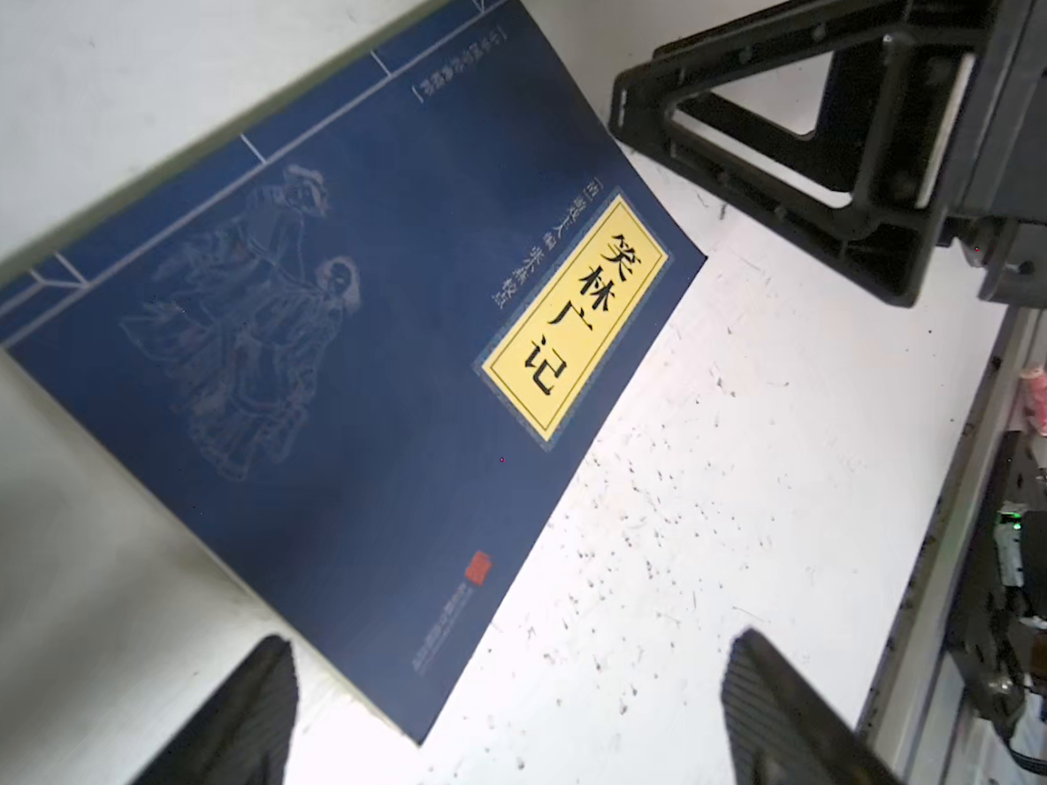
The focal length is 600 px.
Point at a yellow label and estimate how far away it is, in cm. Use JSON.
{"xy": [544, 360], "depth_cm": 19.0}
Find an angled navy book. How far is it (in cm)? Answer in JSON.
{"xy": [349, 334], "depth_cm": 15.5}
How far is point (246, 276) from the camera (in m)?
0.144
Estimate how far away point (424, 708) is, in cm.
14.4
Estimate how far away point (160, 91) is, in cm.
15.0
